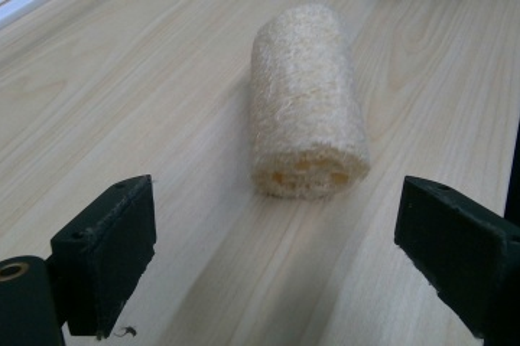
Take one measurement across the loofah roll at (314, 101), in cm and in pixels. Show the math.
True size ~ 4.3 cm
Endpoints: (252, 101), (357, 101)
Size in pixels = 357 - 252 = 105 px
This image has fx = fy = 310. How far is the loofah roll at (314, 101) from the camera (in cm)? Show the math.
Depth = focal length * true size / size in pixels = 310 * 4.3 / 105 = 12.7 cm
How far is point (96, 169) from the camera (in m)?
0.153
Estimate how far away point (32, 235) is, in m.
0.135
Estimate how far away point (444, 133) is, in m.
0.171
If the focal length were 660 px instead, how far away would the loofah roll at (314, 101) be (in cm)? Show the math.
Depth = focal length * true size / size in pixels = 660 * 4.3 / 105 = 27.0 cm
